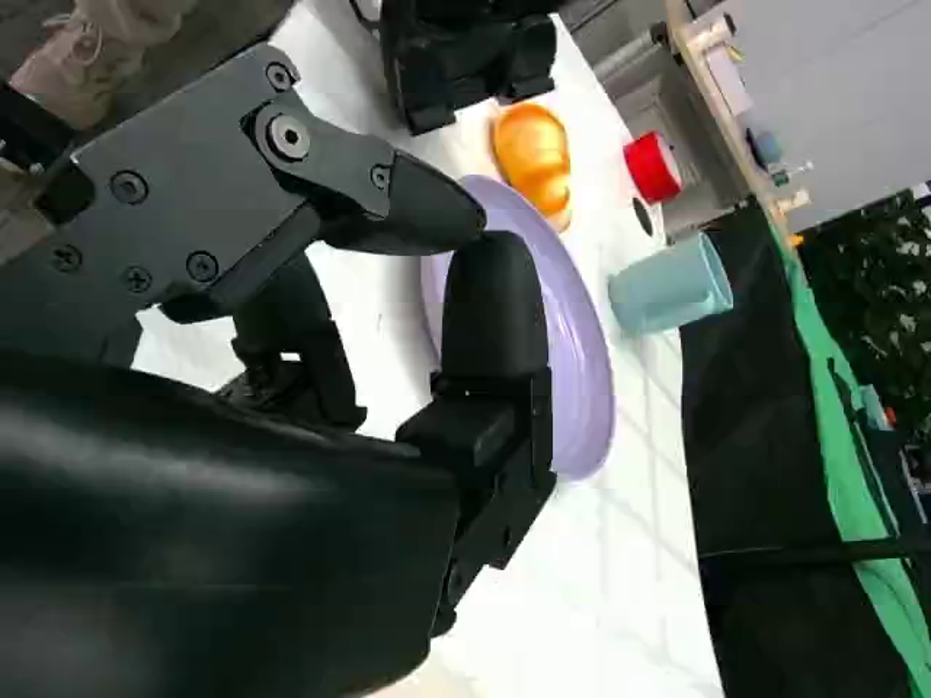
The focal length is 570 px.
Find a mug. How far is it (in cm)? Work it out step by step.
Location: (677, 287)
Edges: (611, 305), (723, 268)
Size in the image = √((723 - 611)² + (305 - 268)²) = 118 px
Actual size ≈ 10.8 cm
Depth = focal length × actual size / size in the image = 570 × 10.8 / 118 = 52.2 cm
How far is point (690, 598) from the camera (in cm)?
45.6
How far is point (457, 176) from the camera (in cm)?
38.9
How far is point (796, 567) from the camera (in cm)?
72.6
